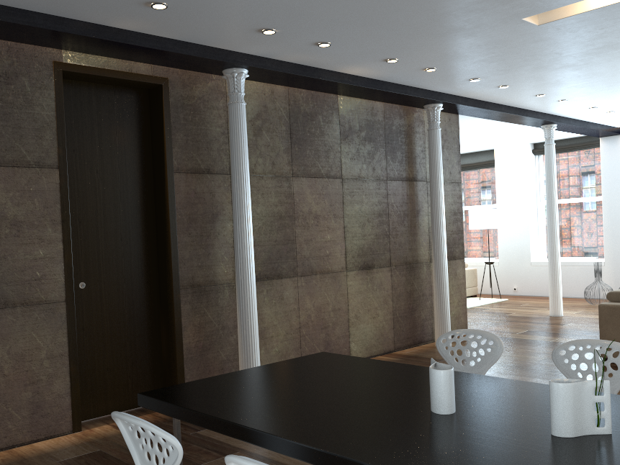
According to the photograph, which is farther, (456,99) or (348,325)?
(456,99)

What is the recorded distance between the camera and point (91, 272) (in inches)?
204

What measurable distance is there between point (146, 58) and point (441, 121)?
4.29 meters

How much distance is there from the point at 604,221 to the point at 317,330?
23.6ft

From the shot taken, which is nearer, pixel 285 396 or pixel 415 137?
pixel 285 396

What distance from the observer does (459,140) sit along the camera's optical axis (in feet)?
27.8

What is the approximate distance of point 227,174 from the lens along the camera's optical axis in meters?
5.86

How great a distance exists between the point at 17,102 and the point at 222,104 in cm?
182

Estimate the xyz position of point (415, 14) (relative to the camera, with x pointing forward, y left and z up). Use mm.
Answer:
(4743, -778, 1601)

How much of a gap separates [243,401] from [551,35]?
4.31m

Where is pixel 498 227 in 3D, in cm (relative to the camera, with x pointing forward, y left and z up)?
(1181, -348, 10)

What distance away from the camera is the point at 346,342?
6.87m

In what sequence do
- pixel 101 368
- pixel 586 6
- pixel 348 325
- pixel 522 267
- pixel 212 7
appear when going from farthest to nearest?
pixel 522 267
pixel 348 325
pixel 101 368
pixel 586 6
pixel 212 7

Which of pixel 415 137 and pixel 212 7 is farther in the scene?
pixel 415 137

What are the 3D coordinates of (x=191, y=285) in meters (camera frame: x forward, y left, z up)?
(5.55, 1.03, -0.46)

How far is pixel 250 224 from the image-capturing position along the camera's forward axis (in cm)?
566

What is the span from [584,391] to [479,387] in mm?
706

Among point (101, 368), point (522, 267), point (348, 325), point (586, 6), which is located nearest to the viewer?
point (586, 6)

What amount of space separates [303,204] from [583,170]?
7671 millimetres

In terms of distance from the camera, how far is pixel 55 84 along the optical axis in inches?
189

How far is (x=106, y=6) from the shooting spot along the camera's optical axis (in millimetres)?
4270

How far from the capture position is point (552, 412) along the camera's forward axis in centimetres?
206

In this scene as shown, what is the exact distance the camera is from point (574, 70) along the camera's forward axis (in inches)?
266
